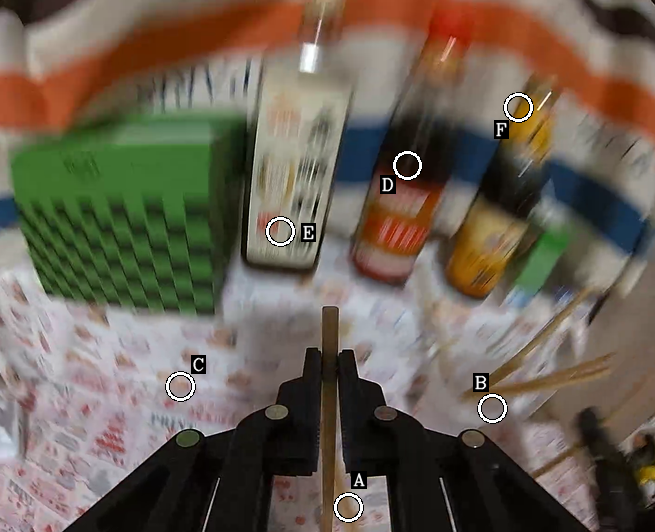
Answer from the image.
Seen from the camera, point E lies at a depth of 22.3 cm.
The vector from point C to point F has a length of 44.9 cm.
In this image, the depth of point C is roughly 26.8 cm.
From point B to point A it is 16.9 cm.
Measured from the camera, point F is 19.2 cm away.
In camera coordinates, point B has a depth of 21.9 cm.
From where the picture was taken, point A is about 19.8 cm away.
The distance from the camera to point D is 21.7 cm.
